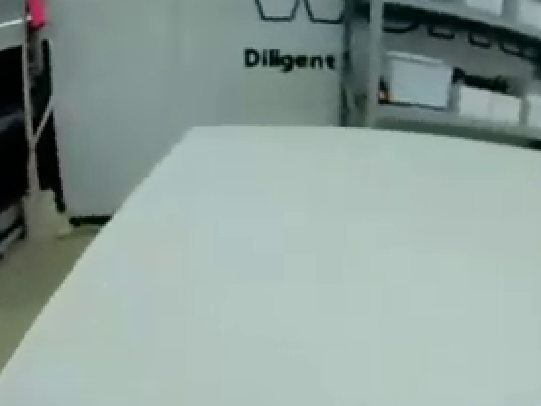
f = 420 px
<question>At what distance from the camera does the surface at (473,134) appear?</question>
<answer>2.50 meters</answer>
<question>What's the extra depth of the surface at (214,165) beyond the surface at (426,224)?</question>
<answer>0.17 meters</answer>
<question>Depth reading at the surface at (104,169)?</question>
<answer>2.41 meters</answer>
<question>Relative to the camera, is the surface at (138,71) nearer than the surface at (369,312)?</question>
<answer>No</answer>
<question>Give me the range from the camera to the surface at (273,106).</question>
<answer>2.46 meters</answer>
